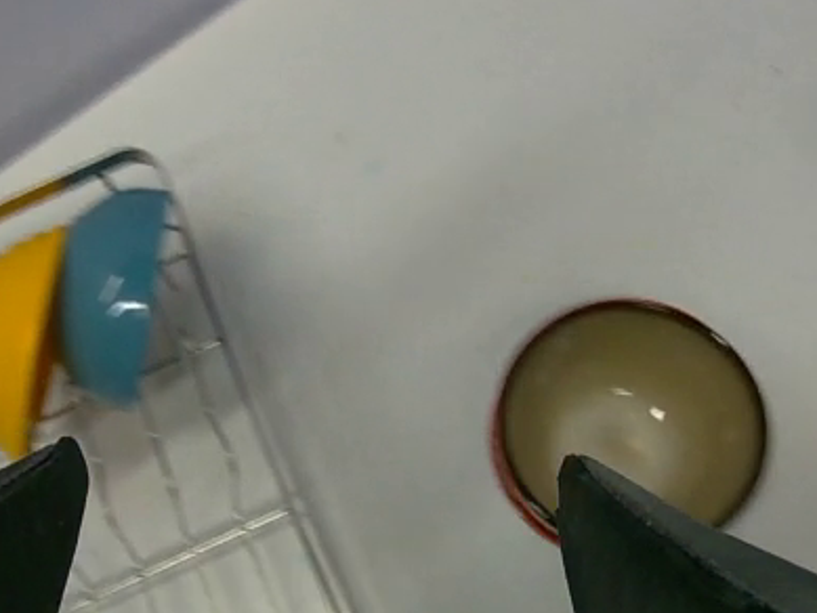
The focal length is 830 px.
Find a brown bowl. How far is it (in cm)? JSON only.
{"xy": [622, 383], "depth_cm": 39.4}
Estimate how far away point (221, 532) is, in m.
0.463
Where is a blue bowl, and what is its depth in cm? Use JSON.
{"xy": [110, 267], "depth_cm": 38.1}
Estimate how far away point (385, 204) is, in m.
0.520
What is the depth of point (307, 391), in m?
0.485
